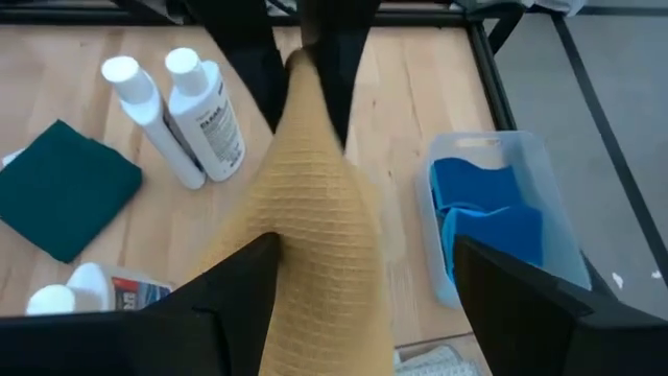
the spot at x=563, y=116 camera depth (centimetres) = 159.9
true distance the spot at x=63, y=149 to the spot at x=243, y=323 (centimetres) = 44.5
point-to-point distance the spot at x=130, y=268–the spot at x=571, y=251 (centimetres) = 47.8
